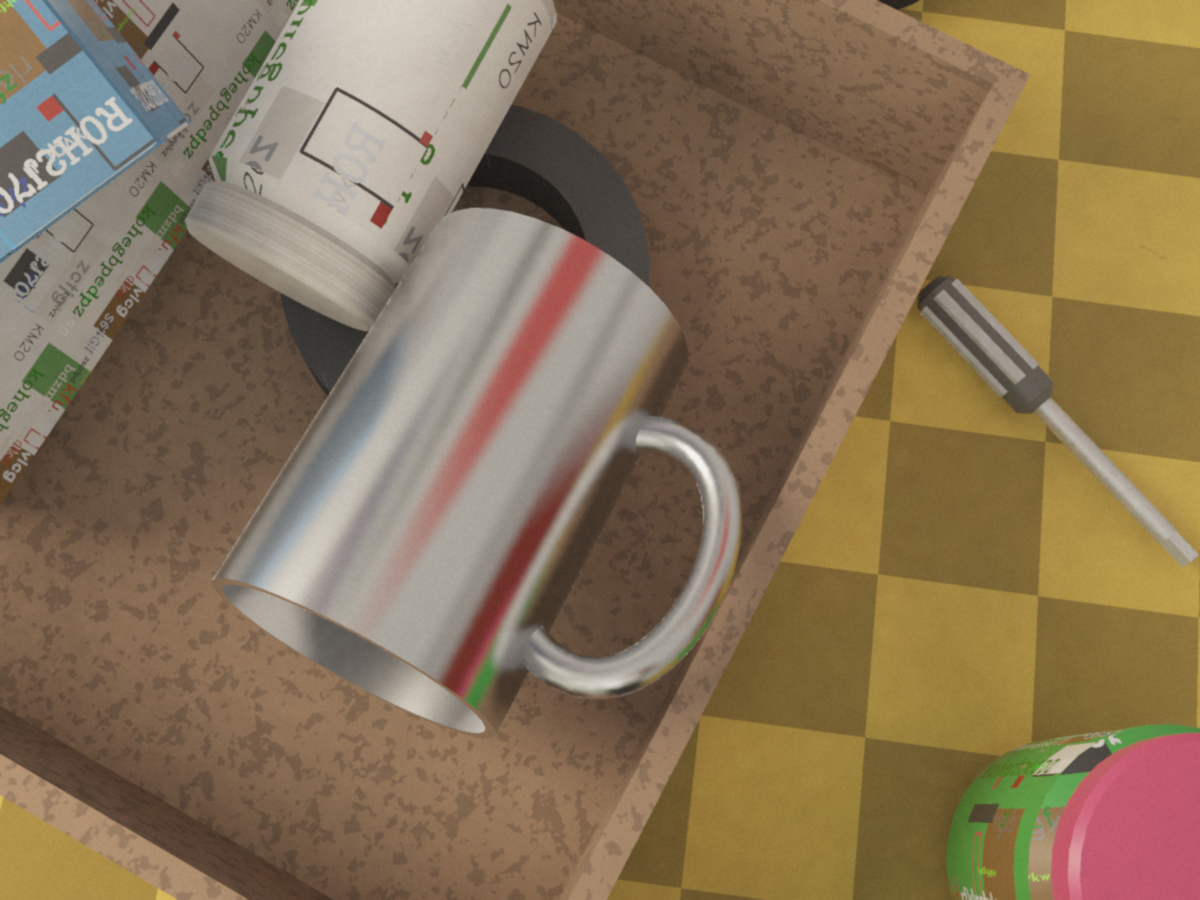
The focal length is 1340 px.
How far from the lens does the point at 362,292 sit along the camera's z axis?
362 millimetres

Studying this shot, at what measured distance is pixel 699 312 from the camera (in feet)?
1.429

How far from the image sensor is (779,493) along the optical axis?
35.2 cm

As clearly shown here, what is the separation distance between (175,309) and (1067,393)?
28.9 cm

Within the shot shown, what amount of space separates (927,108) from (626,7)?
0.104m

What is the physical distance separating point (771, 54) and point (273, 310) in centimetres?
17.7

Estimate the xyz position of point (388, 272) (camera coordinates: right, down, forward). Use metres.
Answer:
(-0.059, -0.049, 0.372)

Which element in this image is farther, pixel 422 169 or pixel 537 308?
pixel 422 169

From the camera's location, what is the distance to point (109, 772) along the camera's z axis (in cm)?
38.8

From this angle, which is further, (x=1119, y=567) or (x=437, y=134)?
(x=1119, y=567)

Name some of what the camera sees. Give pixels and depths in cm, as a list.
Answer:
- screwdriver [1034, 396]: 41.9 cm

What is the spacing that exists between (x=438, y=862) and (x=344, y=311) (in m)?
0.161

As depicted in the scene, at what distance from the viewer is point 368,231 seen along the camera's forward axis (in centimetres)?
35.5

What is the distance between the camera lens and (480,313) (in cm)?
32.3

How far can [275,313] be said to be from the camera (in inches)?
16.99

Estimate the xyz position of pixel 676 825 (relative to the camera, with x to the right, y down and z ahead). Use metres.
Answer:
(0.023, 0.111, 0.398)

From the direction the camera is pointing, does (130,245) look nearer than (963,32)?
Yes

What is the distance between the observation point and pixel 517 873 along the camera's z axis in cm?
39.0
